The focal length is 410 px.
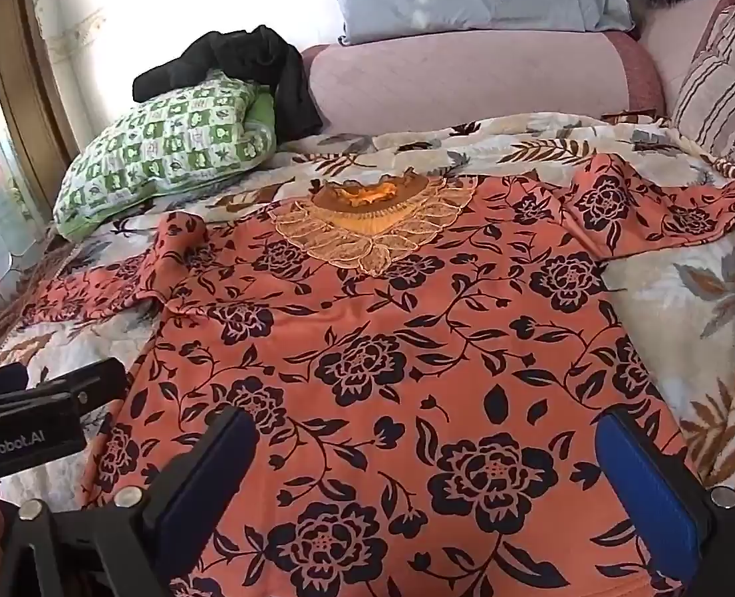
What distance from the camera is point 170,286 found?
45.8 centimetres

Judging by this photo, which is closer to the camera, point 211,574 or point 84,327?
point 211,574

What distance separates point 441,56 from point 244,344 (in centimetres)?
64.0

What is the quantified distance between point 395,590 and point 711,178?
69.2 centimetres

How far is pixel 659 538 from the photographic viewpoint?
6.2cm

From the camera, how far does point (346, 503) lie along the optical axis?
0.245 m

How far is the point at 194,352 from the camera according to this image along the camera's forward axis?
15.18 inches

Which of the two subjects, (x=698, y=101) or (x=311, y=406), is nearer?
(x=311, y=406)

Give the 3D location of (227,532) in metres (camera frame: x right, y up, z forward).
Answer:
(-0.105, -0.165, 0.245)

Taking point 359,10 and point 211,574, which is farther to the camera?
point 359,10

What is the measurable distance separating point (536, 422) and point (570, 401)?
1.25 inches

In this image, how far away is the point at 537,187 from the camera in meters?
0.481

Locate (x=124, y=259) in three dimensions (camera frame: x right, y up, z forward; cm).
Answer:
(-42.5, 6.3, 61.8)

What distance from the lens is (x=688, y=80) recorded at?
1.689ft

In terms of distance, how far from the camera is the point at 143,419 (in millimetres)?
335

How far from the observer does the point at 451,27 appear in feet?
2.298

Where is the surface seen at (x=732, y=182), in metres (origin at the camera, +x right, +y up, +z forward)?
(0.507, 0.164, 0.385)

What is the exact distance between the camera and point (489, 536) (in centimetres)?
20.9

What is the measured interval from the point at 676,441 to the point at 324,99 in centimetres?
77.3

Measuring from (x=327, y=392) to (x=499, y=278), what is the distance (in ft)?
0.645

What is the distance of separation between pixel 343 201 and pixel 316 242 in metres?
0.092

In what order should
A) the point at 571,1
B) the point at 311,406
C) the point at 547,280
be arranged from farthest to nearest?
1. the point at 571,1
2. the point at 547,280
3. the point at 311,406

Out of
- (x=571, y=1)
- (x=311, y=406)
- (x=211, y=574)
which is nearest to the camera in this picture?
(x=211, y=574)
